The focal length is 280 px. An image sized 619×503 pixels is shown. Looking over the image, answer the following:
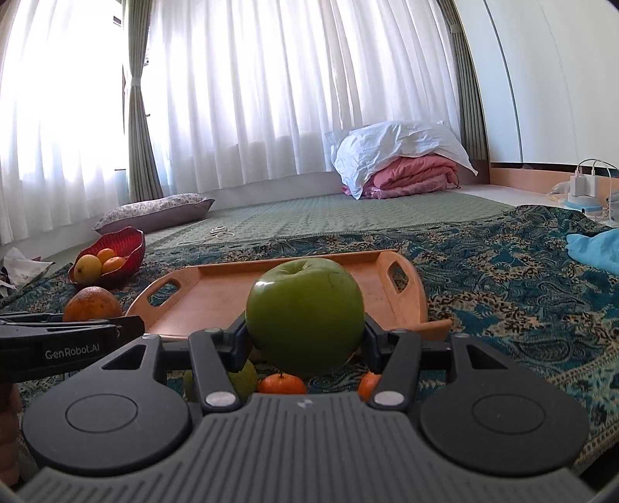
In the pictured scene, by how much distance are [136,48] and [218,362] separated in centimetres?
234.2

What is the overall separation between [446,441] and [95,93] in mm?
2133

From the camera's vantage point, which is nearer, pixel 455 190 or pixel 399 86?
pixel 455 190

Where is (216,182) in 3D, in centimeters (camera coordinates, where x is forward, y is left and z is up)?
(183.2, 59.2, 42.7)

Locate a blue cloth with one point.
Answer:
(596, 248)

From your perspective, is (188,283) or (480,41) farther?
(480,41)

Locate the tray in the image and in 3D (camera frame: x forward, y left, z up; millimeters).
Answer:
(217,294), at (418, 132, -72)

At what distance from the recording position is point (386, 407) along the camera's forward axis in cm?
5.4

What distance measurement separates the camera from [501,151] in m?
1.316

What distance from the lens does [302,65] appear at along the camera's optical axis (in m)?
1.600

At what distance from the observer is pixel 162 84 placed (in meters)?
1.624

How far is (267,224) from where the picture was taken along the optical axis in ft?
3.414

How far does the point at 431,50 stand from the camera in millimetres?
1507

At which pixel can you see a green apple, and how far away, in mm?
(306, 313), 105 mm

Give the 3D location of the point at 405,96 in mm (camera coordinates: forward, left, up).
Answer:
(1632, -659, 986)

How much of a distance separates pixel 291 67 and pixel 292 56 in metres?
0.085

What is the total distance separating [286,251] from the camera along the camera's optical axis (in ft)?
2.077

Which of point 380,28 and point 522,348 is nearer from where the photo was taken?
point 522,348

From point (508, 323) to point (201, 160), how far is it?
1924mm

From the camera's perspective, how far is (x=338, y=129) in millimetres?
1705

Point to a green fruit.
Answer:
(244,377)
